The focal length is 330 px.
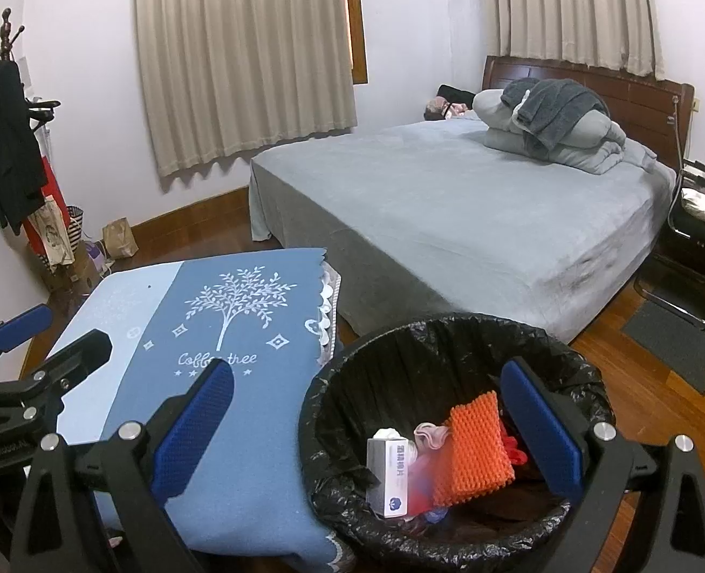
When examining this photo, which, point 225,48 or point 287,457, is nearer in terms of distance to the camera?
point 287,457

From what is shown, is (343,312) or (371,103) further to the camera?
(371,103)

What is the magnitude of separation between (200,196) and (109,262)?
32.68 inches

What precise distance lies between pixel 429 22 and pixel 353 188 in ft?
8.123

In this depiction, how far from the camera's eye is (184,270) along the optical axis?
25.91 inches

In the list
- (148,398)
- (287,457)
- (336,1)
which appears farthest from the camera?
(336,1)

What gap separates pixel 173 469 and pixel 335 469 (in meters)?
0.238

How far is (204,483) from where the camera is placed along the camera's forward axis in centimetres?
29.0

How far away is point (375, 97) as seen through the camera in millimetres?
2448

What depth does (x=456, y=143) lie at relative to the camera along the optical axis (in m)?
1.616

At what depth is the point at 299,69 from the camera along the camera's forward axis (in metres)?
1.969

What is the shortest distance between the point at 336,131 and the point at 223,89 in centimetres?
96.7

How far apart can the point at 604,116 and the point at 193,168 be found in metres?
2.469

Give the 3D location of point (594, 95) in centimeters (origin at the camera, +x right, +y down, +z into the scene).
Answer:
(112.4, -88.7, 103.7)

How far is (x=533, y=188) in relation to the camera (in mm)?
970

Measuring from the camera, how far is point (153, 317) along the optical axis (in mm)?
534

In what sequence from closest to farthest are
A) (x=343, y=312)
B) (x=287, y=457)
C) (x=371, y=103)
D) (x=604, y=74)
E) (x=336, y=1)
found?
1. (x=287, y=457)
2. (x=343, y=312)
3. (x=604, y=74)
4. (x=336, y=1)
5. (x=371, y=103)

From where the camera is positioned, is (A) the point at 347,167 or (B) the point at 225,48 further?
(B) the point at 225,48

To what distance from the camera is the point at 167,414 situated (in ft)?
0.269

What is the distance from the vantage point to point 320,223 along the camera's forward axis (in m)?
1.107

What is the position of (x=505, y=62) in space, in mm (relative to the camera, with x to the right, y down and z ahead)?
(1236, -1833, 2034)

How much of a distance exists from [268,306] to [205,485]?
0.311 metres

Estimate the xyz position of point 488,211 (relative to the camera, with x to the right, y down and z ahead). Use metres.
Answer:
(0.373, -0.203, 0.835)
